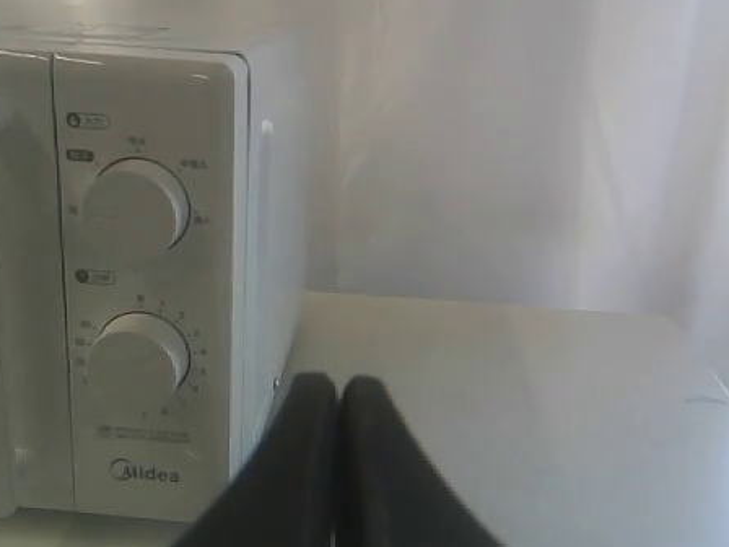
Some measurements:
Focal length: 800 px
Of the two, the spot at pixel x=718, y=240 and the spot at pixel x=296, y=529, the one nearest the camera is the spot at pixel x=296, y=529.
Measured point to point, the spot at pixel x=196, y=461 and the spot at pixel x=718, y=240 are fifty-seven centimetres apart.
Between the spot at pixel x=641, y=124 and the spot at pixel x=296, y=529, the distance is seventy-three centimetres.
The spot at pixel x=555, y=228 appears at a camera distance of seventy-eight centimetres.
